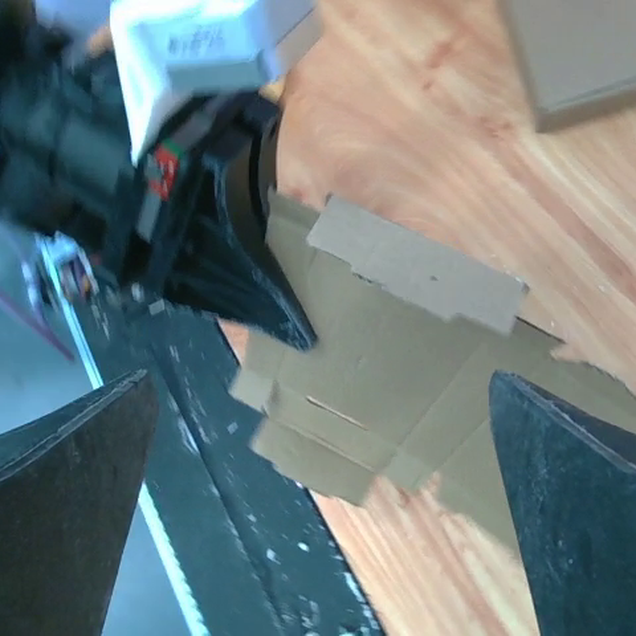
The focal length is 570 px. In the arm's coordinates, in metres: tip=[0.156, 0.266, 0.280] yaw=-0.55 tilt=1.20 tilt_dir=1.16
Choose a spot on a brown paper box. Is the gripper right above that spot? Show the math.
Brown paper box: at (372, 403)
Spot straight below the gripper: (419, 435)
Error right in the picture ≈ -0.022 m
Error up in the picture ≈ 0.017 m
Picture right, in the arm's axes = (cos(yaw), sin(yaw)) = (cos(-0.55), sin(-0.55)) = (0.853, -0.523)
Picture up, in the arm's axes = (-sin(yaw), cos(yaw)) = (0.523, 0.853)
Move = error right * picture right + error up * picture up = -0.022 * (0.853, -0.523) + 0.017 * (0.523, 0.853) = (-0.010, 0.026) m
Target = tip + move = (0.156, 0.266) + (-0.010, 0.026) = (0.146, 0.292) m
Length of the move = sqrt((-0.010)^2 + 0.026^2) = 0.028 m
Lined up (within 0.02 m)? 0.028 >= 0.02, so no
